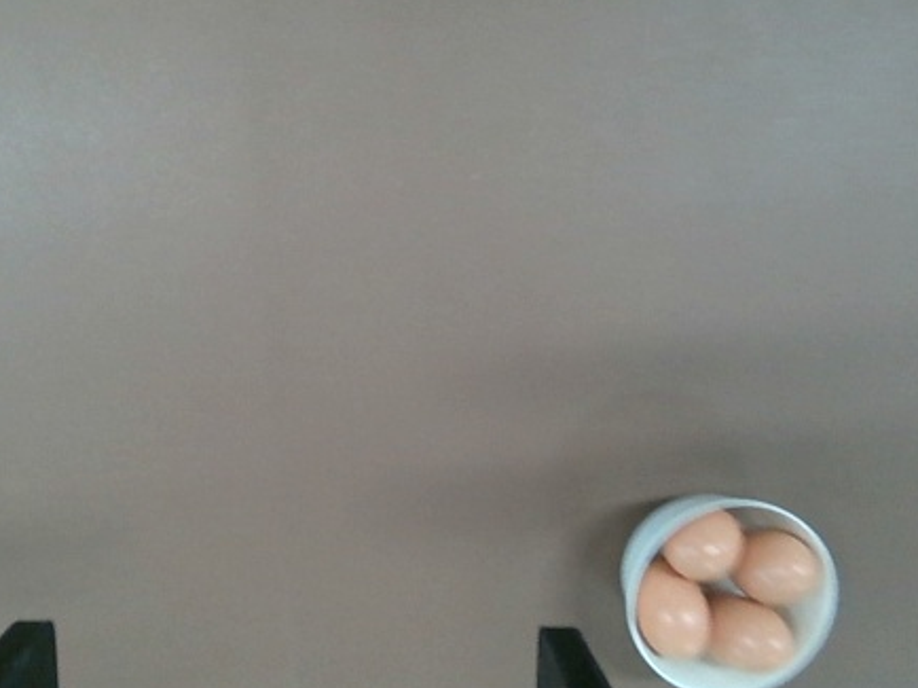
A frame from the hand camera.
Measured only along the gripper's pointing direction, how far away from the fingertips is the orange-brown egg at (x=671, y=606)?
A. 48.6 centimeters
B. 28.1 centimeters
B. 28.1 centimeters
How far is it, along the gripper's heading, from the fingertips to the bowl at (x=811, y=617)?
A. 28.9 centimeters
B. 7.3 centimeters
C. 14.5 centimeters
D. 57.5 centimeters
A. 28.9 centimeters
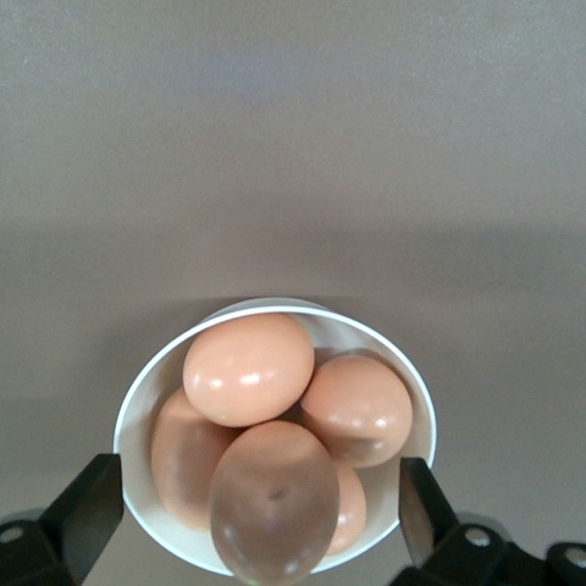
Measured only along the gripper's pointing direction, how far away from the fingertips is the bowl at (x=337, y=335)?
A. 3.0 centimeters
B. 0.6 centimeters
C. 1.4 centimeters
D. 0.3 centimeters
A. 3.0 centimeters
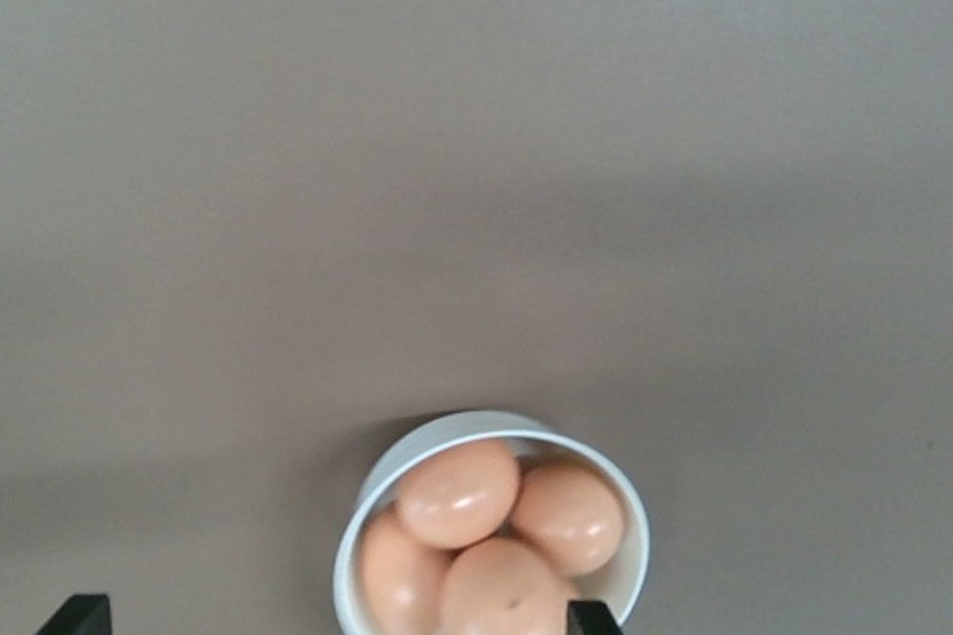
Measured only along the gripper's pointing direction, how far away from the fingertips is the orange-brown egg at (x=456, y=496)?
A. 29.2 centimeters
B. 17.9 centimeters
C. 11.0 centimeters
C. 11.0 centimeters
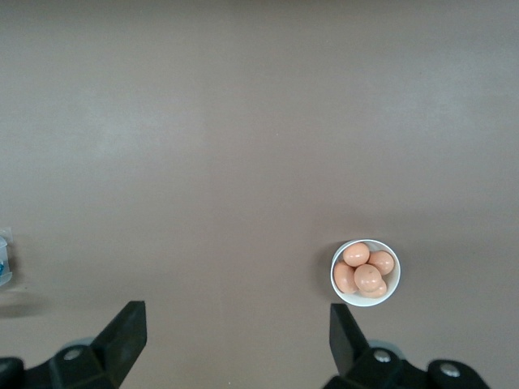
Measured only along the gripper's pointing direction, how far away from the fingertips is the bowl at (x=355, y=299)?
A. 16.4 centimeters
B. 75.7 centimeters
C. 35.2 centimeters
C. 35.2 centimeters
